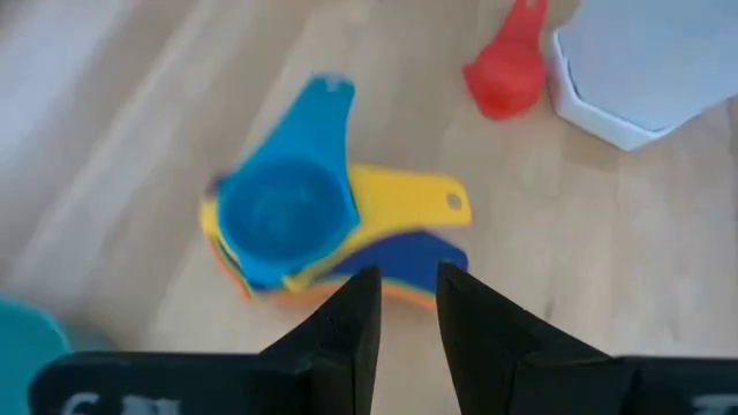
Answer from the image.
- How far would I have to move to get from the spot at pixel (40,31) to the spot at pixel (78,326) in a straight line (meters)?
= 0.245
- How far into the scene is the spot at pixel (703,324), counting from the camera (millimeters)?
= 260
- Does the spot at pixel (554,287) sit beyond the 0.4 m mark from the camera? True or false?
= False
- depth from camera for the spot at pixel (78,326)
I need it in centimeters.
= 21.8
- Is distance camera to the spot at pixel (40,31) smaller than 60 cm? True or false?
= True
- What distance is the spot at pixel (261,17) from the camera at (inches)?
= 12.8
